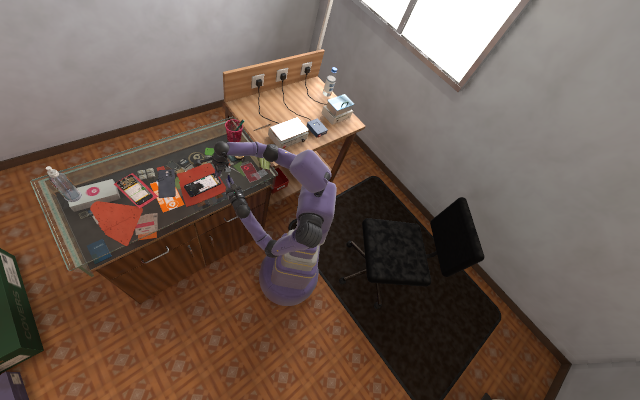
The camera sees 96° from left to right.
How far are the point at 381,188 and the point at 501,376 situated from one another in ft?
5.951

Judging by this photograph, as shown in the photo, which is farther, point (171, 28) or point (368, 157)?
point (368, 157)

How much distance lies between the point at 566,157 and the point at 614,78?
0.469 m

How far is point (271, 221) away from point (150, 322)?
108.4cm

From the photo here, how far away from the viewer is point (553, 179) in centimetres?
187.9

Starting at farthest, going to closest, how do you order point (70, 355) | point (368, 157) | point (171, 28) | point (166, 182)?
point (368, 157) > point (171, 28) > point (70, 355) > point (166, 182)

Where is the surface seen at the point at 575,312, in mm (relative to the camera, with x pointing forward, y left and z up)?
(2141, -1901, -837)

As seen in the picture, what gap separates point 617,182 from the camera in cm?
164.0

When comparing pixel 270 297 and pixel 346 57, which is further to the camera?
pixel 346 57

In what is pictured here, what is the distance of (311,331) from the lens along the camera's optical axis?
206.7 centimetres

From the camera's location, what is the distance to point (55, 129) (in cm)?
214.7

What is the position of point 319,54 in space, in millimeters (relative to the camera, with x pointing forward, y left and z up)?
(1945, 3, 983)

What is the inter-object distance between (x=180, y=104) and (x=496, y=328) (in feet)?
11.190

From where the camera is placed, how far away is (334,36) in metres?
2.782

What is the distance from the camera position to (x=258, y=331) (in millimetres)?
1985

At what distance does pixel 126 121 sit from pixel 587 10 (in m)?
3.169

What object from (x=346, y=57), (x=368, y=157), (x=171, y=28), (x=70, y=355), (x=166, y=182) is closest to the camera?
(x=166, y=182)

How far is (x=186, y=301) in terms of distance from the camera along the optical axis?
1.974 m

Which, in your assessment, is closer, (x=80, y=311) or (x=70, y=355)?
(x=70, y=355)

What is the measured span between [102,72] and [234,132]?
128.3cm

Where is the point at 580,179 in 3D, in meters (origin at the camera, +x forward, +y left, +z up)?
(1.768, -1.600, 0.126)

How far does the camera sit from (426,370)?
2.116 meters

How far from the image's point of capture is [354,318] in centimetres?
218.4
